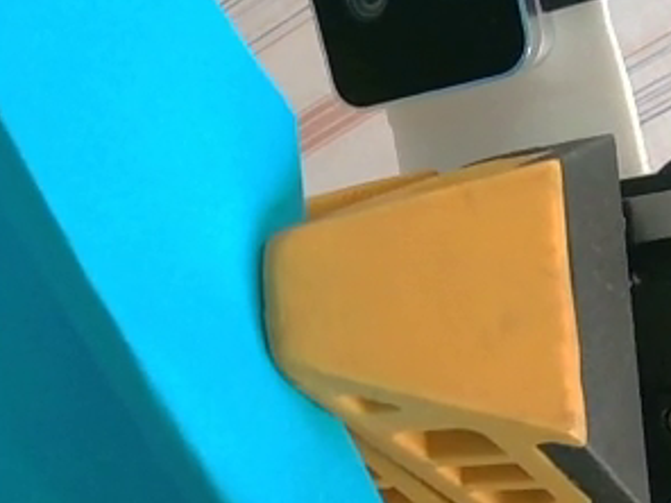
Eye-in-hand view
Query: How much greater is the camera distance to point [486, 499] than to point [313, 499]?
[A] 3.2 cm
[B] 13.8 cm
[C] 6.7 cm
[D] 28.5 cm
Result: [A]
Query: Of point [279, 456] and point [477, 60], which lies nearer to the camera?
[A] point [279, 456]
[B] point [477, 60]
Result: [A]
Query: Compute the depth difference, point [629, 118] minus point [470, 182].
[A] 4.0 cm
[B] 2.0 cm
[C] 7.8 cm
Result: [C]
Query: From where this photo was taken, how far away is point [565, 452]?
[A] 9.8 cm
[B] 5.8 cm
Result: [A]
